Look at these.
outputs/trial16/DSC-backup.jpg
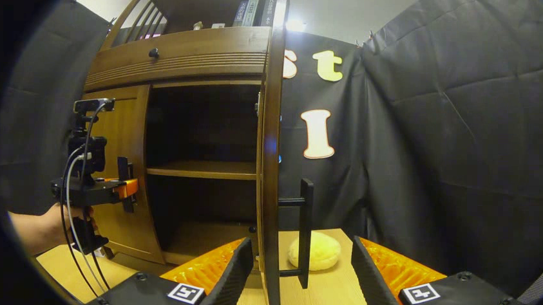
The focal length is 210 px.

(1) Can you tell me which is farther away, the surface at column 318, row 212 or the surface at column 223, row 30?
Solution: the surface at column 318, row 212
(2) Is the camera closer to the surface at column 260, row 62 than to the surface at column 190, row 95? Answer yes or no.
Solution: yes
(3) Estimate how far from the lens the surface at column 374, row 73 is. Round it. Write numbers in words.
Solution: one hundred eight centimetres
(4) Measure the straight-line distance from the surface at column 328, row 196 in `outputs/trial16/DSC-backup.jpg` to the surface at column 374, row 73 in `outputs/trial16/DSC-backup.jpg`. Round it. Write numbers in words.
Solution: ninety-three centimetres
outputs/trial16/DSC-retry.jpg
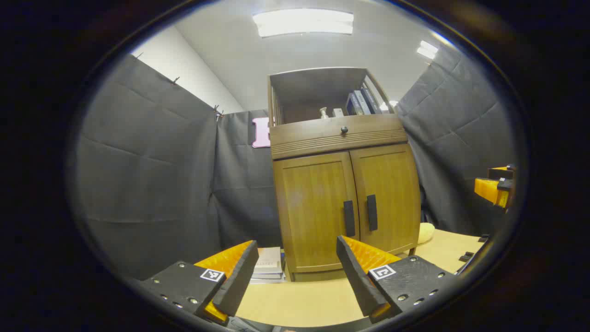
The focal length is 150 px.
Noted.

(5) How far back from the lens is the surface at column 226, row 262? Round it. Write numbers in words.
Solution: eight centimetres
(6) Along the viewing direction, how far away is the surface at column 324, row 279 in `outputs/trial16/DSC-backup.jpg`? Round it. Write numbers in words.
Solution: fifty-one centimetres
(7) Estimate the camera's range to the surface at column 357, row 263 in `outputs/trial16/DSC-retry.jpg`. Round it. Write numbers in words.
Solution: eight centimetres
